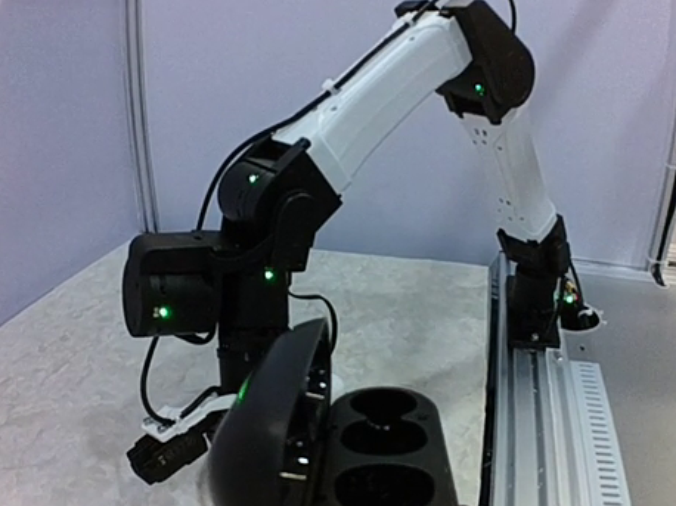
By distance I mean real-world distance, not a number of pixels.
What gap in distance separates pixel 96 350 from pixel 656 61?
3.104 feet

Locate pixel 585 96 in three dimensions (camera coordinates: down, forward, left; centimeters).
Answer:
(-26.1, 72.8, -40.0)

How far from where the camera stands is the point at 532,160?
513 mm

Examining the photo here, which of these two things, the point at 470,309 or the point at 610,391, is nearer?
the point at 610,391

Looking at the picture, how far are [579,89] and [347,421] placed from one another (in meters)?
0.801

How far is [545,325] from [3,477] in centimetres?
66.1

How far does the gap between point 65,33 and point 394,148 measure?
627 mm

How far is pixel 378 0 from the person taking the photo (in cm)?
77.0

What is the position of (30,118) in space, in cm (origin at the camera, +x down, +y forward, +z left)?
(-22.2, 70.7, 51.0)

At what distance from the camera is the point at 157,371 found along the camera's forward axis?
1.873 ft

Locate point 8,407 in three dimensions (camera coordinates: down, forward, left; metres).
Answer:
(0.176, 0.489, 0.393)

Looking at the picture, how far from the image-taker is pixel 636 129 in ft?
2.351

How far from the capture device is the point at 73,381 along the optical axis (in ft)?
1.790

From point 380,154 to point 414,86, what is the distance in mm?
480

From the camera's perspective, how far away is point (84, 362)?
1.910ft

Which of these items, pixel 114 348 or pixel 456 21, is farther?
pixel 114 348

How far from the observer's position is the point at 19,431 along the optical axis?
457 mm

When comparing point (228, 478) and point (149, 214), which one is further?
point (149, 214)

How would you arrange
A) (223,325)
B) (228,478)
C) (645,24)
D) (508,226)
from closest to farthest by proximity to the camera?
(228,478), (223,325), (508,226), (645,24)

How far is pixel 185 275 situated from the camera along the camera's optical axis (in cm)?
33.1

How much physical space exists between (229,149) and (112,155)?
240 millimetres

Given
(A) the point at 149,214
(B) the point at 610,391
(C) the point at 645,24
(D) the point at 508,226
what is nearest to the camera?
(B) the point at 610,391

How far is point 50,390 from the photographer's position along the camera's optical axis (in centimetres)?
52.6
